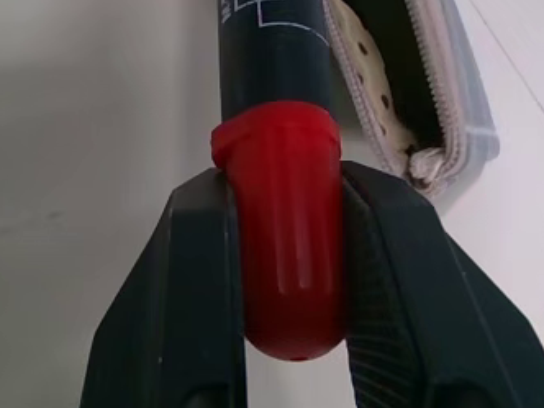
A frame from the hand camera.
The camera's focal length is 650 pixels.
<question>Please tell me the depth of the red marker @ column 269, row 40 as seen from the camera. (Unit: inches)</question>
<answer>3.9 in.</answer>
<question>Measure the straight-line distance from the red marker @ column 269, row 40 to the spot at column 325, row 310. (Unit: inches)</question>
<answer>1.7 in.</answer>
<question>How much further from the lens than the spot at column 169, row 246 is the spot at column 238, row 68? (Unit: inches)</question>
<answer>1.1 in.</answer>
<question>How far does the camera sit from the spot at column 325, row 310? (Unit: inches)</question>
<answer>3.2 in.</answer>
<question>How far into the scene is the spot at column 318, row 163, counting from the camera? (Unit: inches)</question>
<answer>3.4 in.</answer>
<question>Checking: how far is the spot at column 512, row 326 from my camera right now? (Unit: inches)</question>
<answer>2.7 in.</answer>
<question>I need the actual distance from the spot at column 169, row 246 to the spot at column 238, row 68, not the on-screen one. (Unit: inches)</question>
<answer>1.5 in.</answer>
